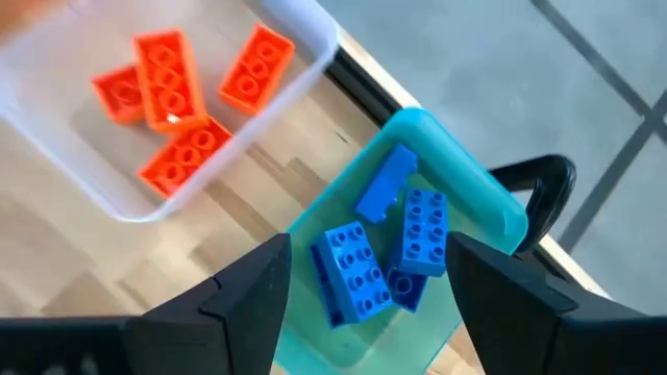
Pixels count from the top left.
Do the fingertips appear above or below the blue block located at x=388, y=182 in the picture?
The fingertips appear below the blue block located at x=388, y=182 in the picture.
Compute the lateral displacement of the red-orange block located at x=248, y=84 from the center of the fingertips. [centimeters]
8.2 cm to the left to line up with the red-orange block located at x=248, y=84.
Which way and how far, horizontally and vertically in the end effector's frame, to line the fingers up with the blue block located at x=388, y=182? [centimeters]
To line the gripper up with the blue block located at x=388, y=182 in its own frame, it should move 2.6 cm to the right and 3.2 cm down.
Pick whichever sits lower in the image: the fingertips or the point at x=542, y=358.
In the image, the point at x=542, y=358 appears lower than the fingertips.
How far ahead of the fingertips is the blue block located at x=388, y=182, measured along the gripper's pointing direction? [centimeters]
14.8 cm ahead.
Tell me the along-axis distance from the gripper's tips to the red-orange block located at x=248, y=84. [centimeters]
Still 17.8 cm.
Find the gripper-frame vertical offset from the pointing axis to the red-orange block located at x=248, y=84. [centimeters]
The up/down move of the end effector in its own frame that lines it up with the red-orange block located at x=248, y=84 is 3.9 cm up.
